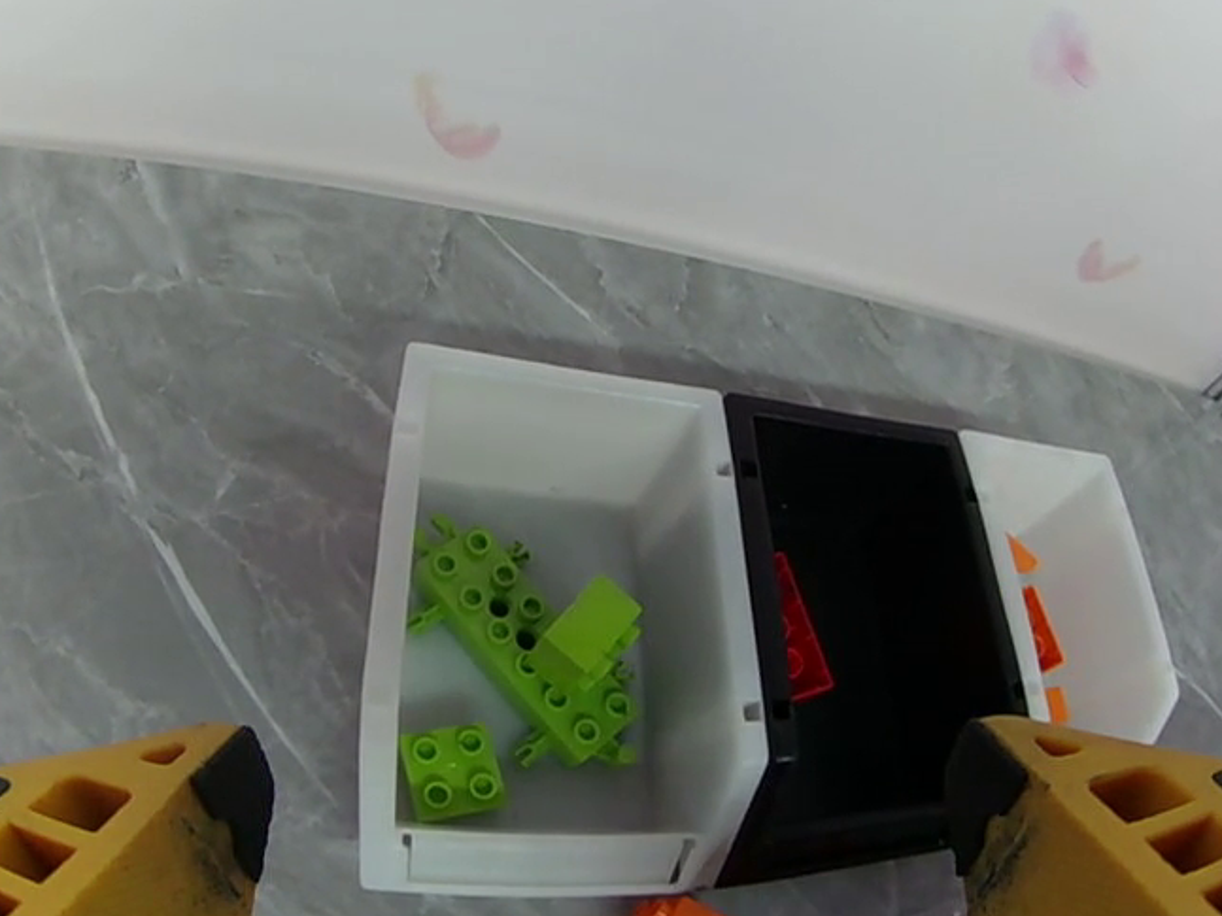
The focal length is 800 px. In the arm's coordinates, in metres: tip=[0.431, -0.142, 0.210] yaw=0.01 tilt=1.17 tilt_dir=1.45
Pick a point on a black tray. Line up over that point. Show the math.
Black tray: at (882, 527)
Spot straight below the gripper: (456, 853)
Offset right in the picture ≈ 0.192 m
Offset up in the picture ≈ 0.155 m
Picture right, in the arm's axes = (cos(yaw), sin(yaw)) = (cos(0.01), sin(0.01)) = (1.000, 0.010)
Picture up, in the arm's axes = (-sin(yaw), cos(yaw)) = (-0.010, 1.000)
Move = offset right × picture right + offset up × picture up = 0.192 × (1.000, 0.010) + 0.155 × (-0.010, 1.000) = (0.190, 0.157) m
Target = tip + move = (0.431, -0.142) + (0.190, 0.157) = (0.621, 0.015) m
Distance to move = √(0.190² + 0.157²) = 0.246 m
Lined up before moving (within 0.02 m)? 0.246 ≥ 0.02, so no
